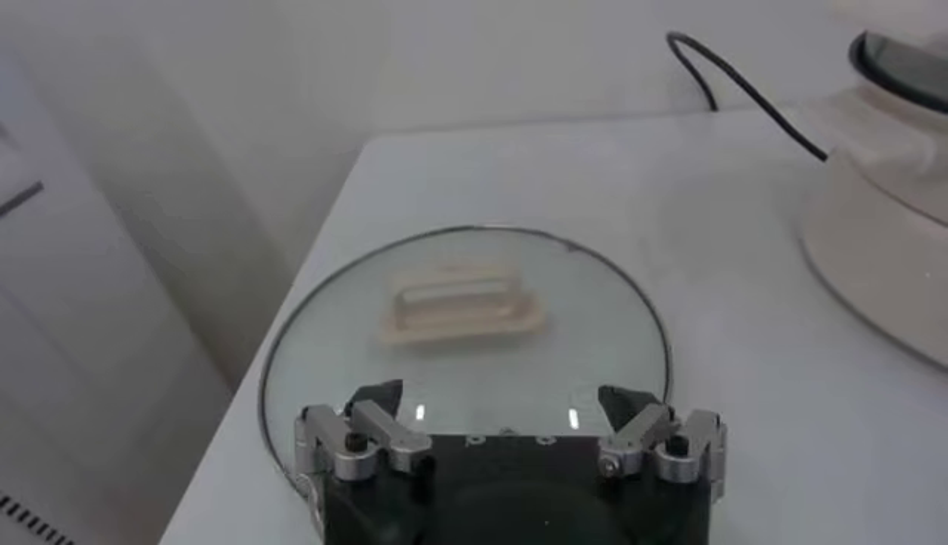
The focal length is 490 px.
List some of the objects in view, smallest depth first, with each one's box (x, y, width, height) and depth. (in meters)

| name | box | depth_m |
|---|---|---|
| beige kitchen appliance | [801, 0, 147, 366] | 0.308 |
| glass pot lid | [259, 227, 412, 247] | 0.316 |
| black power cord | [667, 31, 161, 130] | 0.509 |
| white cabinet | [0, 59, 230, 486] | 0.560 |

